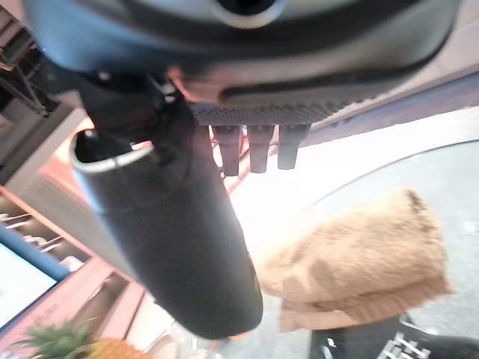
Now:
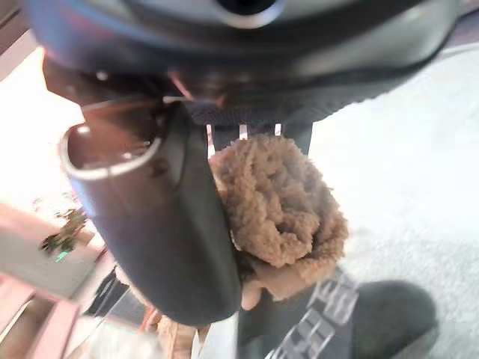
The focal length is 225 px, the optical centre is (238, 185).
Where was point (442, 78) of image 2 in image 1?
out of view
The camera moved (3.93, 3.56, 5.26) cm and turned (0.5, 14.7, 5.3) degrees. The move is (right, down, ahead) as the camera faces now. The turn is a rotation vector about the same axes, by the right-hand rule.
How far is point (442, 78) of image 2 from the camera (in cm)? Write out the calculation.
In image 1: out of view, so can't triangulate
Depth by eye ≈ 18.1 cm
